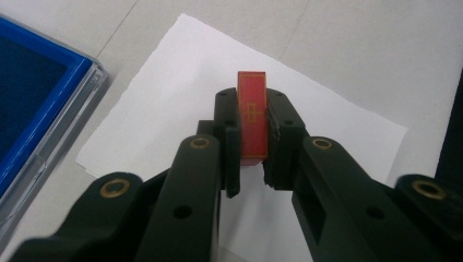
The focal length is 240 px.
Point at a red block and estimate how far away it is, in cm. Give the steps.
Location: (251, 117)
Edges: (251, 71), (253, 157)
Size in pixels = sqrt((253 - 251)**2 + (157 - 71)**2) = 86 px
True size ~ 3.5 cm
Depth = focal length * true size / size in pixels = 240 * 3.5 / 86 = 9.8 cm
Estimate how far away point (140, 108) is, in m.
0.126
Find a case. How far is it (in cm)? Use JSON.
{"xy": [33, 109], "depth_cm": 10.7}
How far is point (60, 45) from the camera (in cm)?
11.4
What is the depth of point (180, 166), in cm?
6.8
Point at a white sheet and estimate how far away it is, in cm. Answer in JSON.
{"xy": [164, 109], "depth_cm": 12.7}
